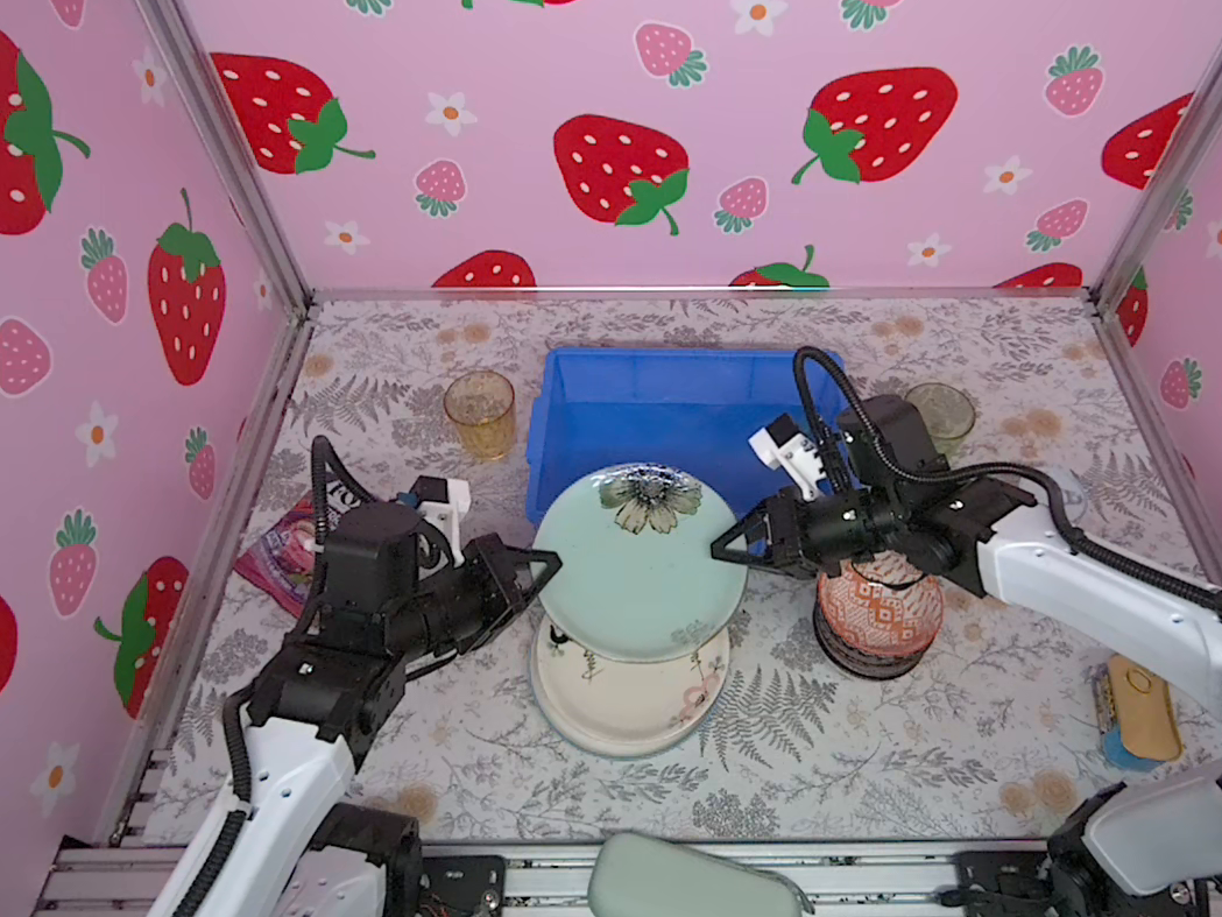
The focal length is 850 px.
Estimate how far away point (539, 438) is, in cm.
97.2
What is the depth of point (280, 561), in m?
0.948
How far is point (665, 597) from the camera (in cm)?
77.3
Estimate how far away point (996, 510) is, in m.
0.623
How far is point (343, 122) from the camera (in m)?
1.061
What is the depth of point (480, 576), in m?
0.696
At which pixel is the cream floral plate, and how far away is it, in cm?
(626, 710), 84.2 cm
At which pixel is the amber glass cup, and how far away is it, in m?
(482, 418), 0.977 m
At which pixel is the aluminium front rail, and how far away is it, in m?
(860, 904), 0.770 m
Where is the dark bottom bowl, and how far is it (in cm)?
(859, 663), 81.5 cm
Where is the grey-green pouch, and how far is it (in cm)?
(723, 909), 73.0 cm
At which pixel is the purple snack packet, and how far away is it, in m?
(281, 562), 0.948 m
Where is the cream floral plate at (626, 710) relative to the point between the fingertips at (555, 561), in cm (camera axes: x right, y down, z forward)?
6.4, 16.0, 5.6
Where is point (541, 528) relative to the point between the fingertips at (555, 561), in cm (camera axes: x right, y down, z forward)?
-1.5, -2.8, 1.3
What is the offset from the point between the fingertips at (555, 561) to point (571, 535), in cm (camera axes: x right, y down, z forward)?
1.2, -1.8, 2.8
